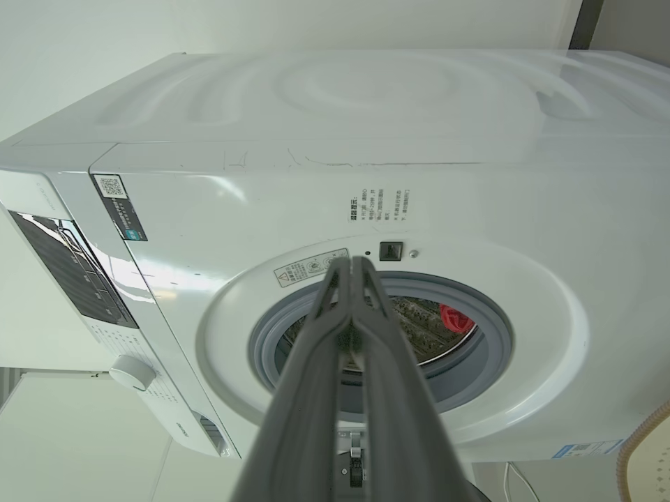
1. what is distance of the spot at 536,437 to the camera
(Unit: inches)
~22 in
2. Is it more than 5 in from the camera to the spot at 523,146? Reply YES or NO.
YES
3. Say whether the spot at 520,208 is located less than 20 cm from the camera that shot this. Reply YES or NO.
NO
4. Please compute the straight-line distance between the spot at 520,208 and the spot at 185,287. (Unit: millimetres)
~318 mm
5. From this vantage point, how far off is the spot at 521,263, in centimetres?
~34 cm
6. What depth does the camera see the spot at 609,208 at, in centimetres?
~28 cm
